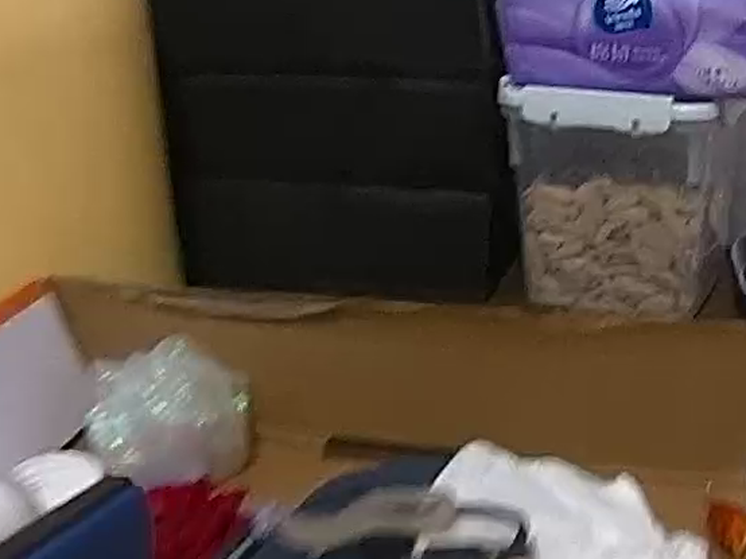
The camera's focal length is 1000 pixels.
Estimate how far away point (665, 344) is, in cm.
36.5
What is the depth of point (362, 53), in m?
0.535
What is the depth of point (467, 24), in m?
0.512
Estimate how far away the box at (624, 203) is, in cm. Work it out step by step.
Physical span ≈ 11.0 cm
Opposite edges: (519, 194), (727, 212)
Apparent span = √((727 - 519)² + (212 - 194)²) = 209 px
Distance from the camera = focal length × physical span / apparent span = 1000 × 11.0 / 209 = 52.6 cm
